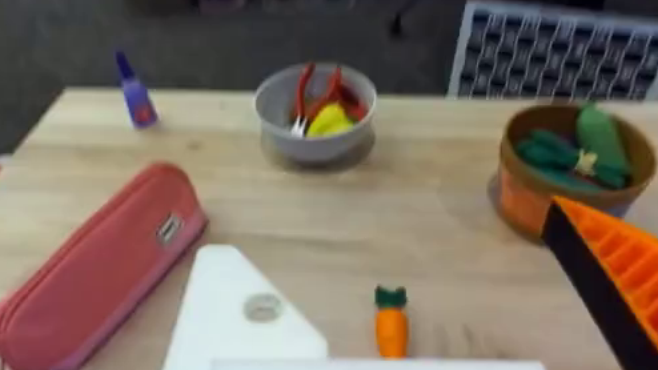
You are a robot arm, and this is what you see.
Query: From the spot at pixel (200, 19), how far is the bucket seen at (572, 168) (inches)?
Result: 112.5
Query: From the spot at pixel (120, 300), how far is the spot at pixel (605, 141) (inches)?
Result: 19.9
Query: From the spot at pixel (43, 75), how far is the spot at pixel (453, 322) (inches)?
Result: 109.5
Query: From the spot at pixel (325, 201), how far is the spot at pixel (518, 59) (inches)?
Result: 51.3
